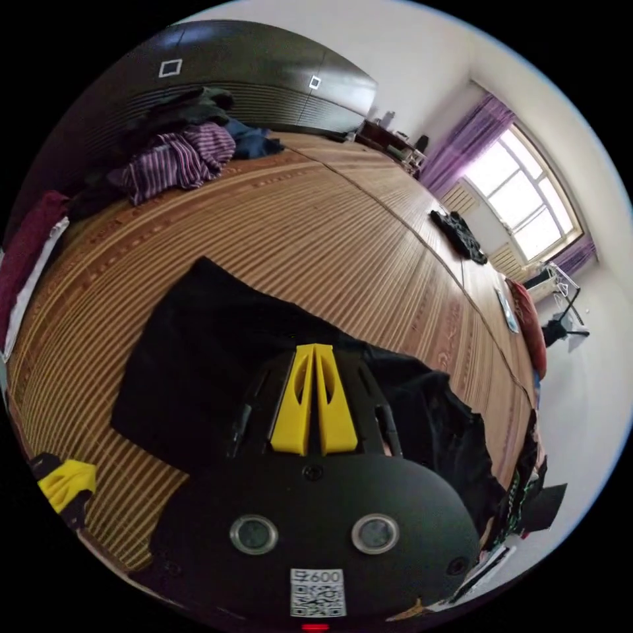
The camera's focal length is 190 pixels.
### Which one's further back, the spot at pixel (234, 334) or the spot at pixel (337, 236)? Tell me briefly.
Farther: the spot at pixel (337, 236)

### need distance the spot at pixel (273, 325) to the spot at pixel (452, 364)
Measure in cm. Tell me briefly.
approx 37.6 centimetres

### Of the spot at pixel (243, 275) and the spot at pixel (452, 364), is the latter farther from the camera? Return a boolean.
true

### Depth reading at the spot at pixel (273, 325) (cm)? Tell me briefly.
It's about 22.1 centimetres away.

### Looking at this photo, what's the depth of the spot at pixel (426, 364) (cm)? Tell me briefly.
Around 30.9 centimetres.

